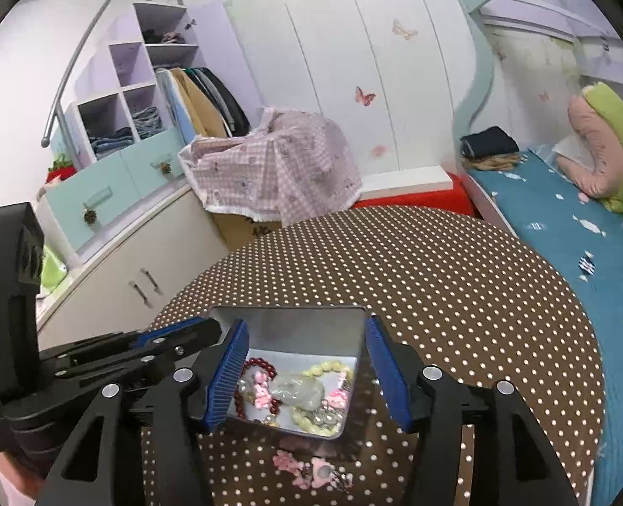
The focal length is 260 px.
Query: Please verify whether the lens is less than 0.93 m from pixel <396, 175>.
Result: nope
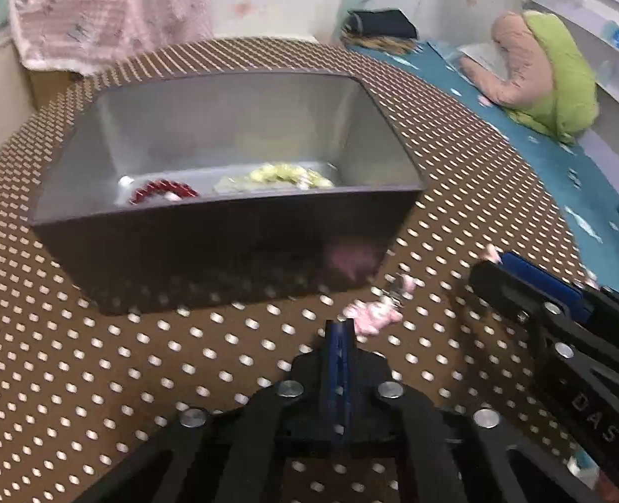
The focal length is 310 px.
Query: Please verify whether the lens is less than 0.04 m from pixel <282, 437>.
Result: nope
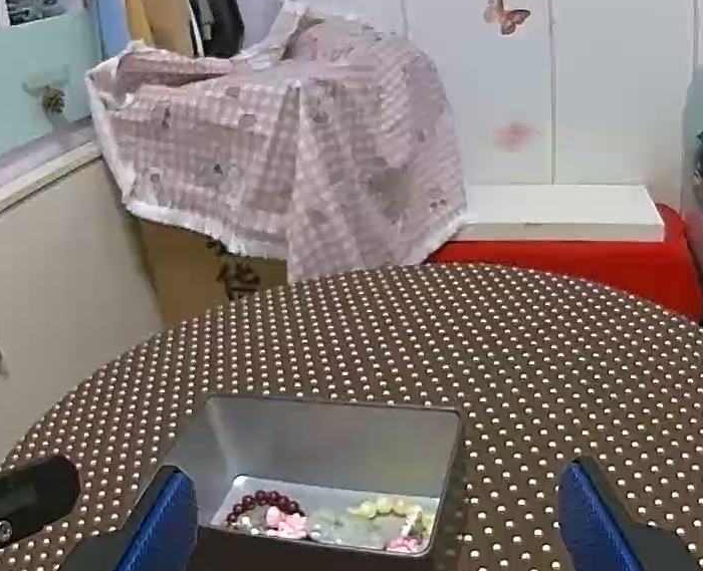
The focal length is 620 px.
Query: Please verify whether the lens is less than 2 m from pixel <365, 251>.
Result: yep
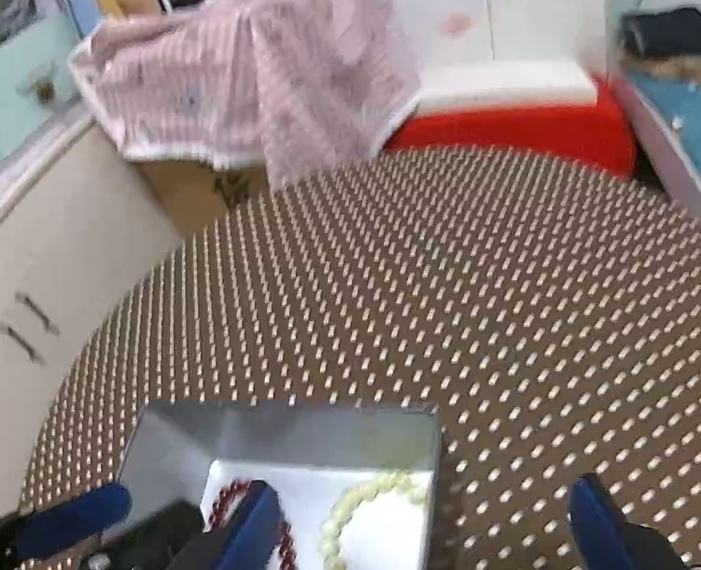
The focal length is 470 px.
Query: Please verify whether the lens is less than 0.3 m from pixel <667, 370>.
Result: yep
